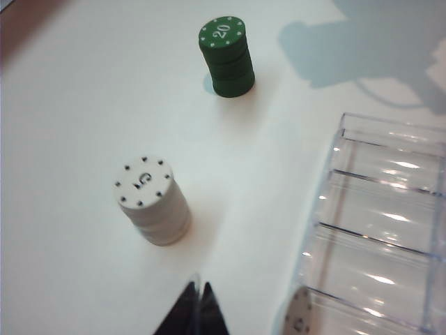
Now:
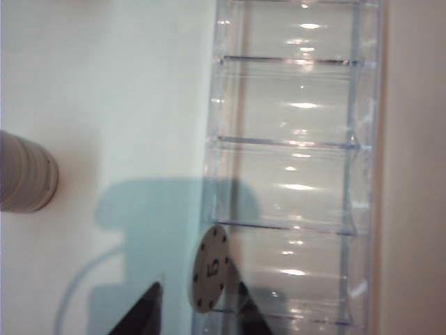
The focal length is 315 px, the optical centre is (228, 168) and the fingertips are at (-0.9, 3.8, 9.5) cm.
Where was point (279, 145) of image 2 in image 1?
[369, 241]
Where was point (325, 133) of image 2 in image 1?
[411, 242]
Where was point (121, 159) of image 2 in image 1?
[239, 222]
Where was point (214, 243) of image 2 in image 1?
[301, 305]
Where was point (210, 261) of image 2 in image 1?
[297, 316]
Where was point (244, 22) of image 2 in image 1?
[351, 153]
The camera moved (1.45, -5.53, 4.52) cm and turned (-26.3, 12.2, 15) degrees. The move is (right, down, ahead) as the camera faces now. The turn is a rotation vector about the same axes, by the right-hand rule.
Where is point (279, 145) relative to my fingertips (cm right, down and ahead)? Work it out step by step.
Match in image 1: (369, 241)
Lens distortion: small
Without the rotation = (369, 241) rotated by (26.3, -12.2, -15) degrees = (291, 66)
Parallax in y = 66 − 145 = -79 px
Pixels from centre = 66 − 168 = -102 px
Depth = (focal length × move down − pixels from centre × move ahead) ÷ parallax = (315 × (-5.53) − (-102) × 4.52) ÷ (-79) = (-1741.95 − (-461.04)) ÷ (-79) = -1280.91 ÷ (-79) = 16.2 cm
Right of the camera = (x − centre x) × depth ÷ focal length = (279 − 228) × 16.2 ÷ 315 = 2.6 cm
Down from the camera = (y − centre y) × depth ÷ focal length = (145 − 168) × 16.2 ÷ 315 = -1.2 cm
From the fingertips = (right, down, depth) − fingertips = (2.6, -1.2, 16.2) − (-0.9, 3.8, 9.5) = (3.5, -5.0, 6.7) cm
Is that point where the fingertips would close? no
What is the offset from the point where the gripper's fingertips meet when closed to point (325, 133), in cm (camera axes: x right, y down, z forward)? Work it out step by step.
Match in image 1: (411, 242)
Lens distortion: small
Without the rotation = (411, 242) rotated by (26.3, -12.2, -15) degrees = (327, 57)
Parallax in y = 57 − 133 = -76 px
Pixels from centre = 57 − 168 = -111 px
Depth = (focal length × move down − pixels from centre × move ahead) ÷ parallax = (315 × (-5.53) − (-111) × 4.52) ÷ (-76) = (-1741.95 − (-501.72)) ÷ (-76) = -1240.23 ÷ (-76) = 16.3 cm
Right of the camera = (x − centre x) × depth ÷ focal length = (325 − 228) × 16.3 ÷ 315 = 5.0 cm
Down from the camera = (y − centre y) × depth ÷ focal length = (133 − 168) × 16.3 ÷ 315 = -1.8 cm
From the fingertips = (right, down, depth) − fingertips = (5.0, -1.8, 16.3) − (-0.9, 3.8, 9.5) = (5.9, -5.6, 6.8) cm
Is that point where the fingertips would close? no
